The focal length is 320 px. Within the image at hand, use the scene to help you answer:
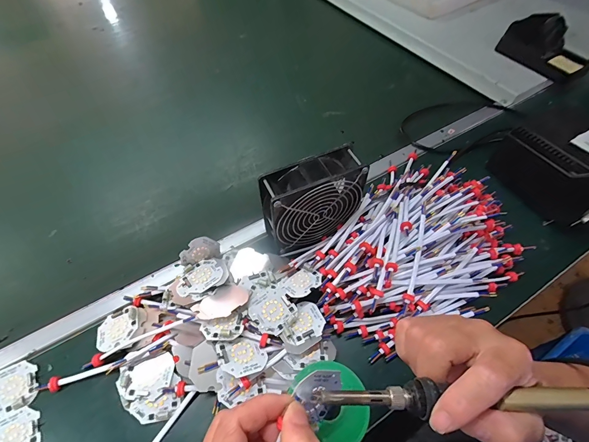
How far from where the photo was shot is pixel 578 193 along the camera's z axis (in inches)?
16.37

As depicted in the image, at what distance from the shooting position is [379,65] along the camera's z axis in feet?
2.399

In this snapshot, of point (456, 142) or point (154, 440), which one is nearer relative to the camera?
point (154, 440)

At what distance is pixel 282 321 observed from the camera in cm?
34.6

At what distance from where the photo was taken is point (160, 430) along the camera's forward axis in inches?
12.24

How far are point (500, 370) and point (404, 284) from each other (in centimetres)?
17.9

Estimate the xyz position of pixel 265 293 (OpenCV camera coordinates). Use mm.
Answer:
(-33, 83, 359)

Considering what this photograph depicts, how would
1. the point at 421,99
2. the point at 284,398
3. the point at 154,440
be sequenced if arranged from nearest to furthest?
the point at 284,398, the point at 154,440, the point at 421,99

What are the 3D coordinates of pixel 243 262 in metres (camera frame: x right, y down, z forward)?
(-0.063, 0.051, 0.391)

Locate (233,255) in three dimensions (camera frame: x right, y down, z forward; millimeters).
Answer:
(-78, 44, 403)

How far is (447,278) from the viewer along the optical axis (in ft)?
1.215

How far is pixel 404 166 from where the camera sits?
1.645 ft

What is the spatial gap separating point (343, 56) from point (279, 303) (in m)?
0.726

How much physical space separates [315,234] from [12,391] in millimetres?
365

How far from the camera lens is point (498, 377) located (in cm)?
18.1

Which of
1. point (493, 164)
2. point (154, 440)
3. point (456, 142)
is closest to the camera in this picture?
point (154, 440)

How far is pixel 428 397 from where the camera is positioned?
191mm

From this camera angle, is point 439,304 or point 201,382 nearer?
point 201,382

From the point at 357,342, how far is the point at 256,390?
12.2 cm

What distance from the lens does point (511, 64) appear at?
628mm

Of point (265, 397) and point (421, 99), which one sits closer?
point (265, 397)

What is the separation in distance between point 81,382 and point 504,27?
0.899 m

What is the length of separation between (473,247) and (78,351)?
478 mm
